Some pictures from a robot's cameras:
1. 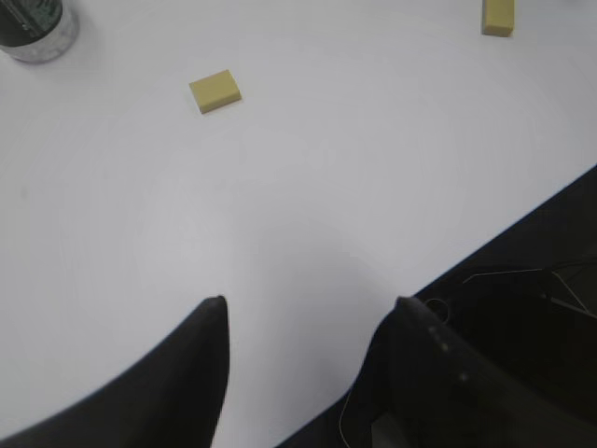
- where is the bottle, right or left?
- Left
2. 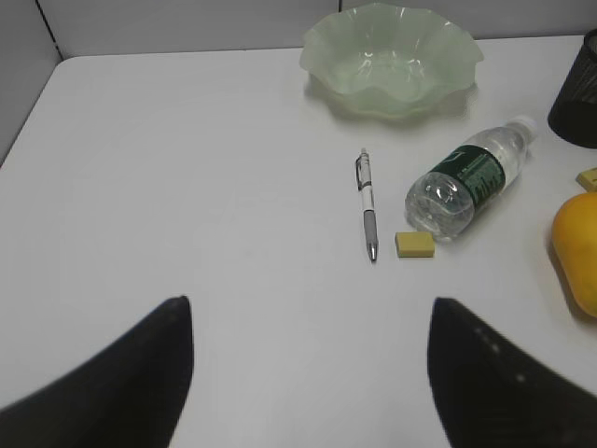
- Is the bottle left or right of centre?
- Right
